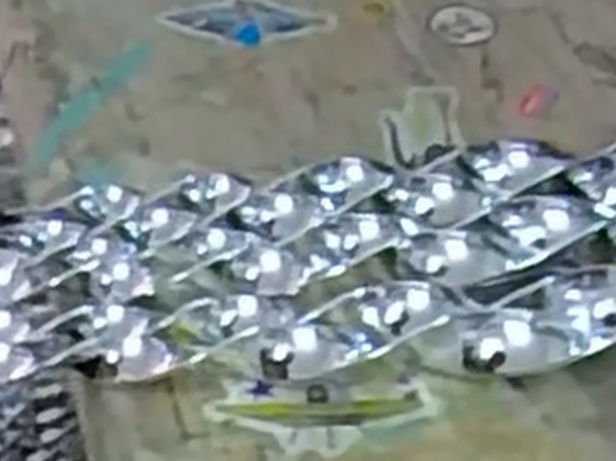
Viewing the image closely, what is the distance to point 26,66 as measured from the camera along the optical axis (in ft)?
1.655

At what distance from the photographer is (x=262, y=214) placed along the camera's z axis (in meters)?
0.431

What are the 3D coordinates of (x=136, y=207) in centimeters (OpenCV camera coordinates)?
(-5.4, -0.7, 43.4)

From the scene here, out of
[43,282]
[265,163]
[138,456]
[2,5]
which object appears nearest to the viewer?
[138,456]

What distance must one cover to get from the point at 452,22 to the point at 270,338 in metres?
0.195

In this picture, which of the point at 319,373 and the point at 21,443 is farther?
the point at 21,443

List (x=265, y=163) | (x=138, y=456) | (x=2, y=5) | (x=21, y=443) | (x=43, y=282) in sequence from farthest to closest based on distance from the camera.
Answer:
(x=21, y=443) → (x=2, y=5) → (x=265, y=163) → (x=43, y=282) → (x=138, y=456)

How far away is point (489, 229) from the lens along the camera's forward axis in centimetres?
41.9

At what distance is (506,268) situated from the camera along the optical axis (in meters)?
0.411

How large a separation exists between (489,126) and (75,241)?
0.157 meters

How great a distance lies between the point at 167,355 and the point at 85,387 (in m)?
0.025

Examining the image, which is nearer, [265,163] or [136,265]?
[136,265]

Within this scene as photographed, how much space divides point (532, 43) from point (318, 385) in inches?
7.87

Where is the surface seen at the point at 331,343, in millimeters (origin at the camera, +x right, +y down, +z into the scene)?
(7, 33, 392)

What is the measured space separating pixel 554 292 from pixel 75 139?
176 millimetres

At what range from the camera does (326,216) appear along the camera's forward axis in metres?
0.427

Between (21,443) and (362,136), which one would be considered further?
(21,443)

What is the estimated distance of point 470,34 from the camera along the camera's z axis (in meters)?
0.528

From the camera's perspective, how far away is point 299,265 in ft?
1.355

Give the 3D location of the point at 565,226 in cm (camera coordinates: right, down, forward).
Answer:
(8.0, -0.1, 42.0)

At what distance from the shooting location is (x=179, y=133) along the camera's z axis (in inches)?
18.90

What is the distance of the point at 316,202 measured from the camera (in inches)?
17.03
